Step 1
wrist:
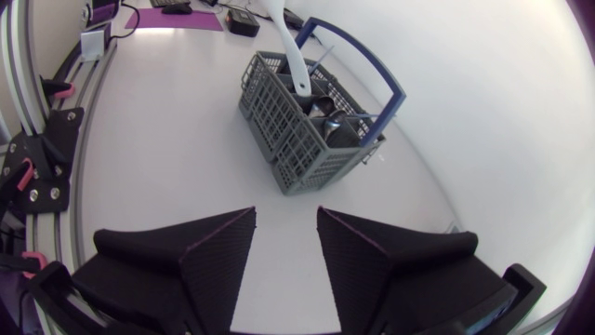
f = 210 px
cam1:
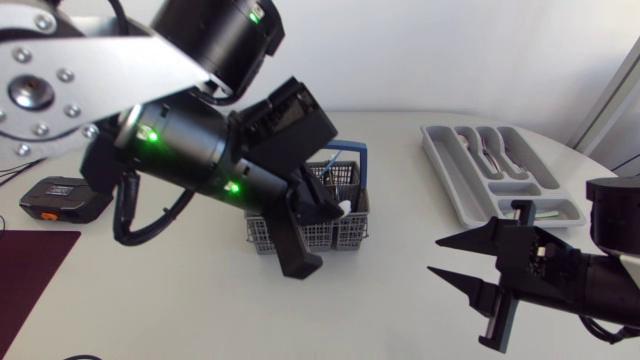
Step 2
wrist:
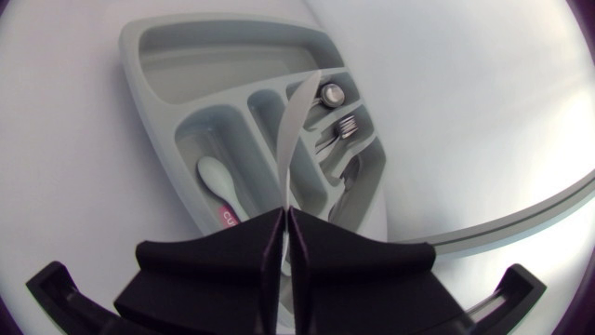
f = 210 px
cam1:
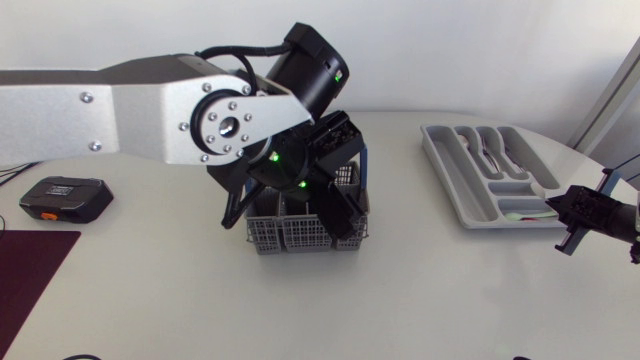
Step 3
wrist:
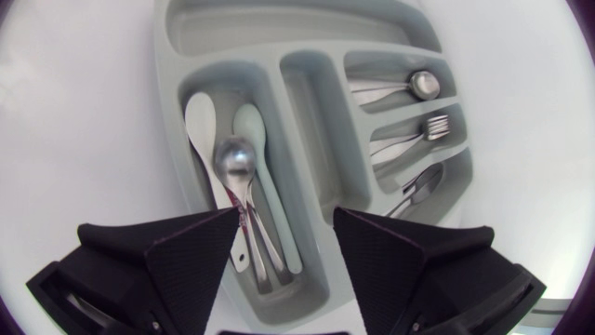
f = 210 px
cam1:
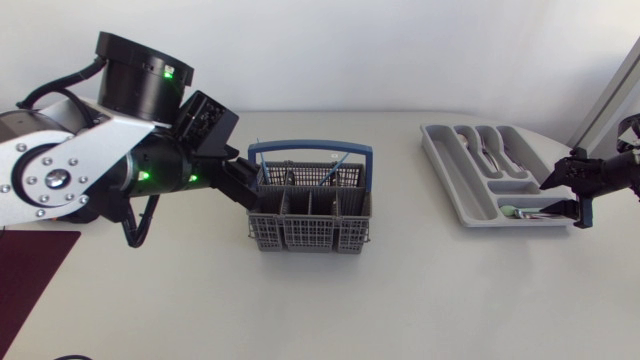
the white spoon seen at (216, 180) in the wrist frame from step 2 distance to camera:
16.1 centimetres.
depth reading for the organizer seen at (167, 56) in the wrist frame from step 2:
15.3 centimetres.
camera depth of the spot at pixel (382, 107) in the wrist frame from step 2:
55.2 centimetres.
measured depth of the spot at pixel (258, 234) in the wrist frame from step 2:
6.5 centimetres.
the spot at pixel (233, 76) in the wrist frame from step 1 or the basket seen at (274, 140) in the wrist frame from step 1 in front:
The basket seen at (274, 140) in the wrist frame from step 1.
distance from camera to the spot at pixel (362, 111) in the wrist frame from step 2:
37.8 centimetres.
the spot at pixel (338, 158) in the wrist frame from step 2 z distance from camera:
30.9 centimetres.
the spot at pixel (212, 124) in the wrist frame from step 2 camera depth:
16.3 centimetres.
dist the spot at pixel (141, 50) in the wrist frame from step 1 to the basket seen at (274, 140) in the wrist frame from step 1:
42.6 centimetres.
